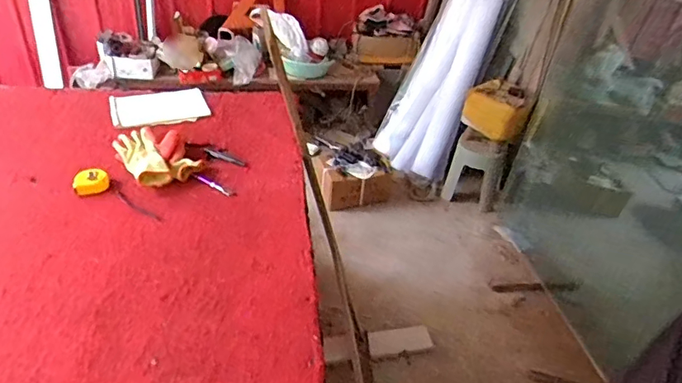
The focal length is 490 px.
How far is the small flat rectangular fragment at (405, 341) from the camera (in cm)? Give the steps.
Edges: (368, 346), (430, 337)
Actual span: about 23.3 cm
Apparent span = sqrt((430 - 368)^2 + (346 - 337)^2) = 63 px
Depth = focal length * actual span / apparent span = 490 * 23.3 / 63 = 181.2 cm
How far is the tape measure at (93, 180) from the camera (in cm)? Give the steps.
Edges: (72, 182), (110, 182)
Actual span: about 8.4 cm
Apparent span = 110 - 72 = 38 px
Depth = focal length * actual span / apparent span = 490 * 8.4 / 38 = 108.3 cm
